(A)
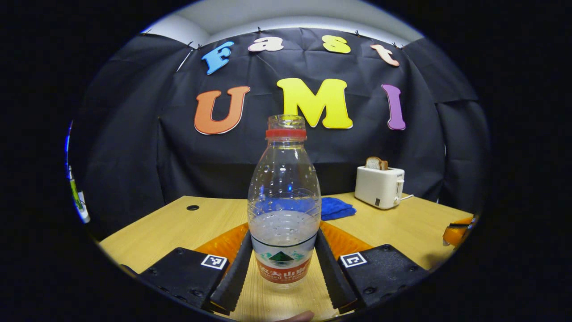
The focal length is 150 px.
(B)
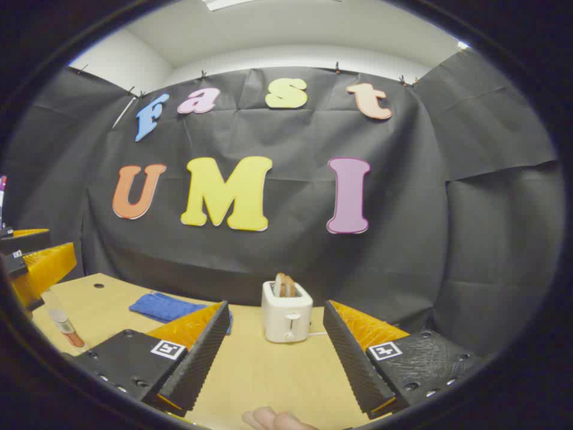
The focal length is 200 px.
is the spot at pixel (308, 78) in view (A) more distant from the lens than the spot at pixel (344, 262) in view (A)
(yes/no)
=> Yes.
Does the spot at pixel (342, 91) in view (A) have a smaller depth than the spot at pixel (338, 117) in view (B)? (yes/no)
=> Yes.
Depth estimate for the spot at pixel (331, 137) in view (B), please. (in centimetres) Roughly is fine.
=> About 67 cm.
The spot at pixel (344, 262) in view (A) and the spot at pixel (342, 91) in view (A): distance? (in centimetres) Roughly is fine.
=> About 73 cm.
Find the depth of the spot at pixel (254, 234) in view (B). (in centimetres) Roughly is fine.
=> About 66 cm.
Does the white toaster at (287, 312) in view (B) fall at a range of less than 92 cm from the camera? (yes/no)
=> Yes.
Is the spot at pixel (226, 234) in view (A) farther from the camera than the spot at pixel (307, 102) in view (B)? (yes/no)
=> No.
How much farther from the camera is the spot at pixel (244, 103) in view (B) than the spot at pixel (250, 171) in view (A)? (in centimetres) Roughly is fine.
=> 13 cm.
